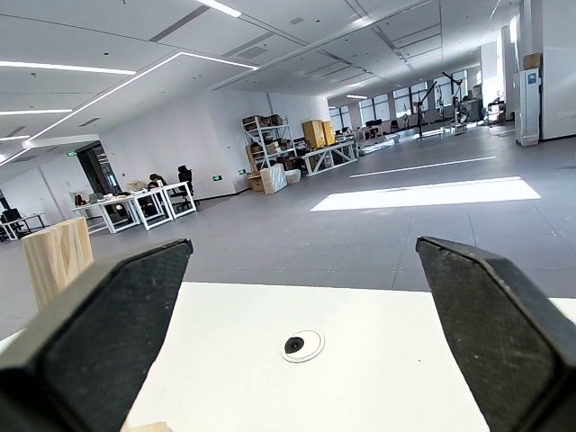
Between the spot at (314, 316) and the spot at (481, 368), the object deeper in the scene is the spot at (314, 316).
The camera's distance to the spot at (250, 391) is greater than its distance to the spot at (136, 391) by 24 centimeters.
Taking depth into account, the spot at (69, 367) and the spot at (81, 257) are 23 centimeters apart.
Relative to the camera, the spot at (142, 273) sits at a depth of 7 centimeters.
From where the picture was taken, the spot at (81, 257) is about 23 centimeters away.
Looking through the camera, the spot at (69, 367) is about 5 centimeters away.
